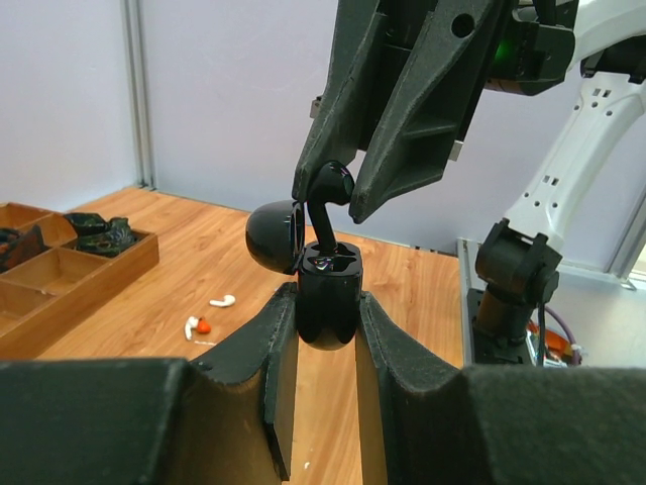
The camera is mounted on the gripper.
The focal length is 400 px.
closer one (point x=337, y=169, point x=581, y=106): point x=337, y=169
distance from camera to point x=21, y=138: 63.7 centimeters
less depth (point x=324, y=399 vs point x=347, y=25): point x=347, y=25
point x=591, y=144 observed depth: 42.4 centimeters
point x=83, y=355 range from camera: 41.4 centimeters
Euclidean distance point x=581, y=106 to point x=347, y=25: 40.5 centimeters
